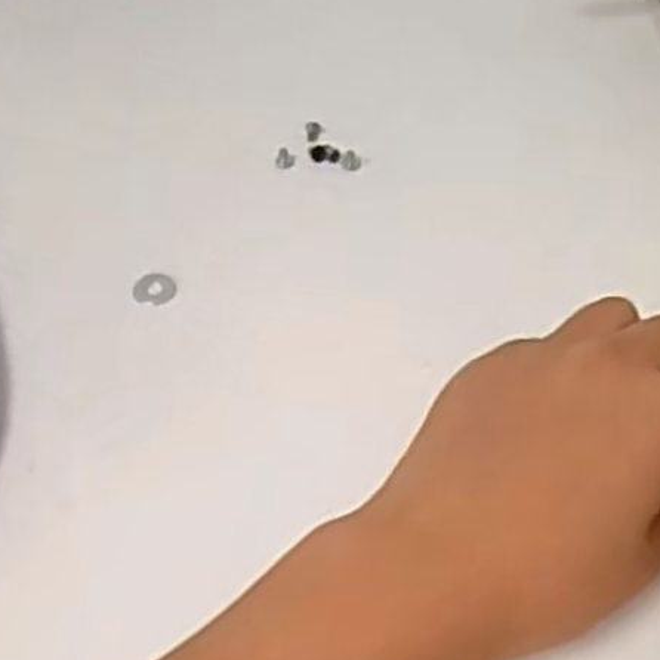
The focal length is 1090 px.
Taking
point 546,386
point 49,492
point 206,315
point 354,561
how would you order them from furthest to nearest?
point 206,315
point 49,492
point 546,386
point 354,561

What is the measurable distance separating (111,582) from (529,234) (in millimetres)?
210

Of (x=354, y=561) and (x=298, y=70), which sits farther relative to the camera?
(x=298, y=70)

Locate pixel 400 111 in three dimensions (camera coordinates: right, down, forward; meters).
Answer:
(0.031, -0.095, 0.476)

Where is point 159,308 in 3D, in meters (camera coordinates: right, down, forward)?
(-0.064, -0.008, 0.403)

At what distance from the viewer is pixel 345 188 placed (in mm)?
443

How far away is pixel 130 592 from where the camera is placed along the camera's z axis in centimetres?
33.6

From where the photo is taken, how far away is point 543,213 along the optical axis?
437 millimetres

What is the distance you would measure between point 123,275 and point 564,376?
18.4 cm

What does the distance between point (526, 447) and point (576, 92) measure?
243 millimetres

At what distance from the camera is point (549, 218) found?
435 millimetres

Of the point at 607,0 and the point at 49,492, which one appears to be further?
the point at 607,0

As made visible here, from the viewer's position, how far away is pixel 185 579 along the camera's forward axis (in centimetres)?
34.1

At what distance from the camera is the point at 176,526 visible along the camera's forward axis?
35.2 cm

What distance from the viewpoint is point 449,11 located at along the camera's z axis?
530mm

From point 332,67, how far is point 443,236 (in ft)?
0.379

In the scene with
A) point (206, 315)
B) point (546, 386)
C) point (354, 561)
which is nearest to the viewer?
point (354, 561)

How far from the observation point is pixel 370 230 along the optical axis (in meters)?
0.433

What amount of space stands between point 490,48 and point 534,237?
0.393ft

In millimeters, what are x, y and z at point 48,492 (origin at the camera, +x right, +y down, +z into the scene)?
(-92, 53, 352)

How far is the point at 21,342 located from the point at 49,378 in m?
0.020

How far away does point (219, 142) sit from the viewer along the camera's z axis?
458 millimetres

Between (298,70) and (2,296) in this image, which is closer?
(2,296)
